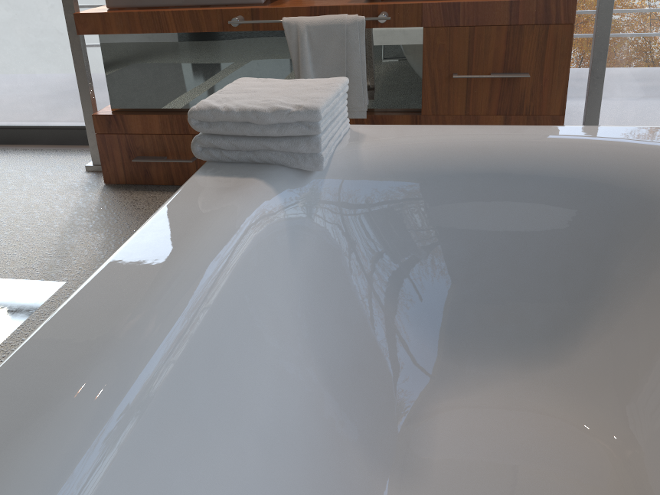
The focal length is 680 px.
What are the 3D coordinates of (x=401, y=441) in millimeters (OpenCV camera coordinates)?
(142, 384, 1363)

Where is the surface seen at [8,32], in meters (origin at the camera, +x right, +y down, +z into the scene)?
(-2.68, -1.79, 5.52)

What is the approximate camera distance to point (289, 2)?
2566 mm

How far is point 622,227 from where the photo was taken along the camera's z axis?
1.47m

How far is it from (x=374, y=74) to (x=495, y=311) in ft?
4.21

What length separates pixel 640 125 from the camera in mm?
7187

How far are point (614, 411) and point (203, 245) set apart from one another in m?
0.88

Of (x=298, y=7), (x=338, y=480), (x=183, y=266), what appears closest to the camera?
(x=183, y=266)

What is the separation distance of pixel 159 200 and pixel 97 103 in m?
5.88

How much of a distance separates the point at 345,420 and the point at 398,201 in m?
0.51

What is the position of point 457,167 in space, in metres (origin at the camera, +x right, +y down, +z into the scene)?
(0.29, -0.18, 1.55)

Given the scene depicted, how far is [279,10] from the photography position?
8.03ft

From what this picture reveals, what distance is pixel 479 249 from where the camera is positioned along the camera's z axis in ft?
5.16

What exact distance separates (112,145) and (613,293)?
81.7 inches

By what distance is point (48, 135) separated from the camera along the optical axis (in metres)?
3.44

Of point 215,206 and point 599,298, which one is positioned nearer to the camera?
point 215,206

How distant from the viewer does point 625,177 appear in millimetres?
1465

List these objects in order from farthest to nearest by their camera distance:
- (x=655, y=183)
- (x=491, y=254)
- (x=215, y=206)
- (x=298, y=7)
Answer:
(x=298, y=7) → (x=491, y=254) → (x=655, y=183) → (x=215, y=206)

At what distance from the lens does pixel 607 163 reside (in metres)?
1.48

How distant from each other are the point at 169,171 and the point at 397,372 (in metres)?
1.67

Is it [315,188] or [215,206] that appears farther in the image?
[315,188]

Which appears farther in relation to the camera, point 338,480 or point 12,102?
point 12,102

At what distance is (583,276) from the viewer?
1.51m
